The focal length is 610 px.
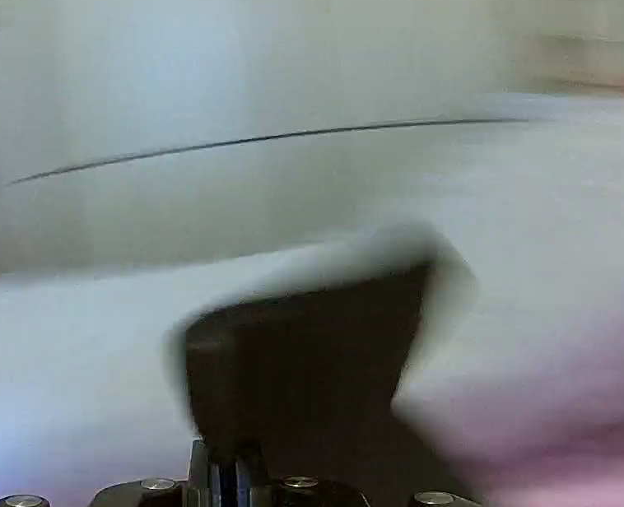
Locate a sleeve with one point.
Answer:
[309,364]

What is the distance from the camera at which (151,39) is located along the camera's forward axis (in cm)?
146.0

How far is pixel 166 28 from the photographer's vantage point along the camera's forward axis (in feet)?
4.78

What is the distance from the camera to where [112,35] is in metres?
1.45

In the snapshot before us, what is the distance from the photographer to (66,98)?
4.889ft

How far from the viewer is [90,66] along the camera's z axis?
147.1 cm

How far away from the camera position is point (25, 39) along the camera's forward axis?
1445 millimetres

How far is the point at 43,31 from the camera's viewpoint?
4.733 feet
